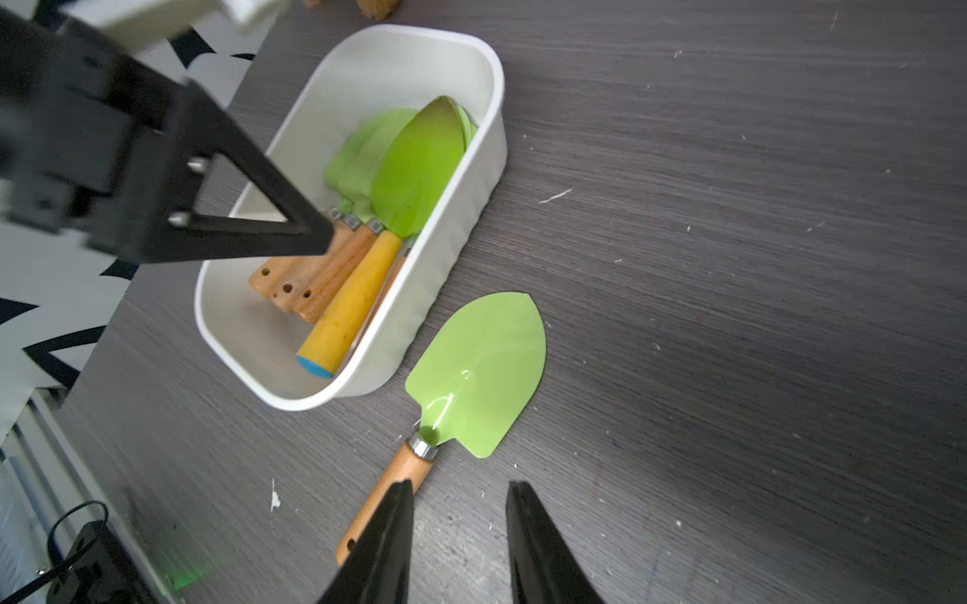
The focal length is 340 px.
Question: To drag the brown handle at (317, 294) toward the middle of the image, which side of it do you hold, left or right?
Answer: right

Question: Camera's-eye view: which sideways move, right or left, would risk hitting the brown handle?
Answer: left

